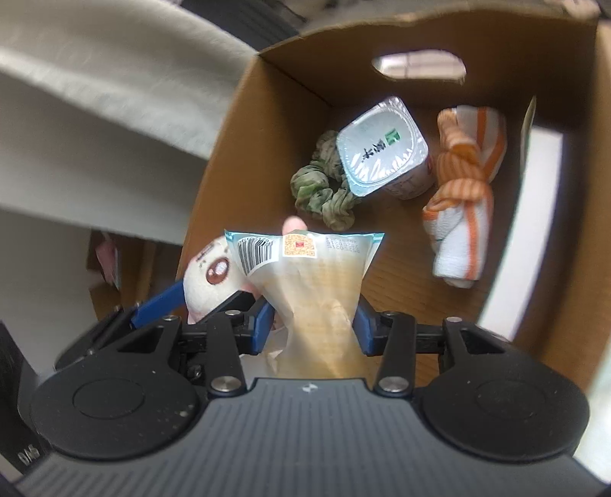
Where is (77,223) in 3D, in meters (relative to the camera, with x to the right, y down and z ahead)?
(-0.499, -0.022, 0.461)

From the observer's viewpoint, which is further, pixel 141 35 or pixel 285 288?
pixel 141 35

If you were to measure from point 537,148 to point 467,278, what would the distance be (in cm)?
9.7

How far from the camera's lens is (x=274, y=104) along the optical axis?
0.847ft

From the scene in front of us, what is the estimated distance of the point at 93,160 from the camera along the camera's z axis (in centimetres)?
45.0

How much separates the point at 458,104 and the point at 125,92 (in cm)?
50.8

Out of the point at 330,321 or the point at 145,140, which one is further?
the point at 145,140

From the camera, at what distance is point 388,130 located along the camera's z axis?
20.4 cm

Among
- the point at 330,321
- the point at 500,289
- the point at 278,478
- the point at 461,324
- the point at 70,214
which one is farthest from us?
the point at 70,214

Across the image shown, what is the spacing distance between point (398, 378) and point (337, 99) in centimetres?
29.5

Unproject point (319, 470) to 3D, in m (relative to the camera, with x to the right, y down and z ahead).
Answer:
(0.001, 0.039, 0.035)

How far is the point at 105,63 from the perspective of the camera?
0.360 metres

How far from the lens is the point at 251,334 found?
0.294 ft

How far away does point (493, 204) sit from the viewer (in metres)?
0.184

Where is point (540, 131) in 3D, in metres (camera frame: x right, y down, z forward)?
(0.140, -0.062, 0.123)

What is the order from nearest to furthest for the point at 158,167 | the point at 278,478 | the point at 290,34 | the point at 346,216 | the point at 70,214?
the point at 278,478, the point at 346,216, the point at 70,214, the point at 158,167, the point at 290,34

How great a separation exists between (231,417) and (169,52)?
633mm

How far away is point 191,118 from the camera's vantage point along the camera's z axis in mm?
493

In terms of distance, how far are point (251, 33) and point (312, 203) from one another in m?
0.770

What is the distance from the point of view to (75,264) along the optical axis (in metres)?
0.919

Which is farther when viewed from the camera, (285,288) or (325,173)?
(325,173)

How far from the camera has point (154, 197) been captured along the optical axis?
578mm

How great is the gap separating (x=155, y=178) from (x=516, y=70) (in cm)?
65.4
